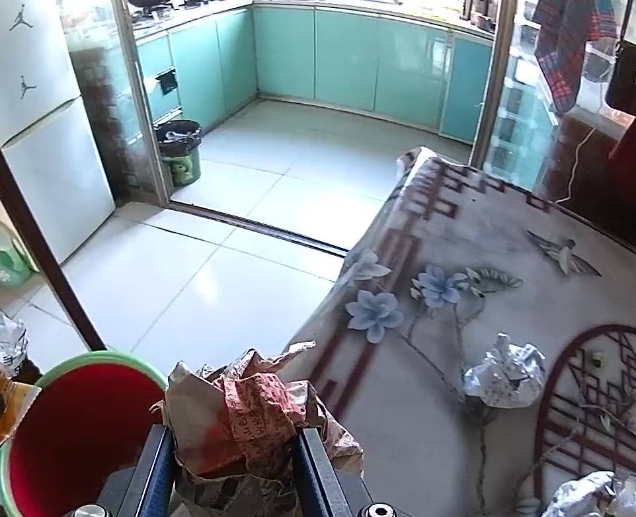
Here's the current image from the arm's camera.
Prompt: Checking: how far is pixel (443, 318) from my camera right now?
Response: about 16.0 inches

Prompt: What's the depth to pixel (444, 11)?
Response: about 86.6 inches

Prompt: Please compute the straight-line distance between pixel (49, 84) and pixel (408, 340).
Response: about 58.9 inches

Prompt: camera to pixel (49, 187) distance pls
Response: about 51.8 inches

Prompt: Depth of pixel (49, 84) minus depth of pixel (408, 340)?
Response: about 30.6 inches

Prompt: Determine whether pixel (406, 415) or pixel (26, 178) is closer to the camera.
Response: pixel (406, 415)

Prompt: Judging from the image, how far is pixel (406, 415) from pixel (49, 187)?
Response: about 60.7 inches

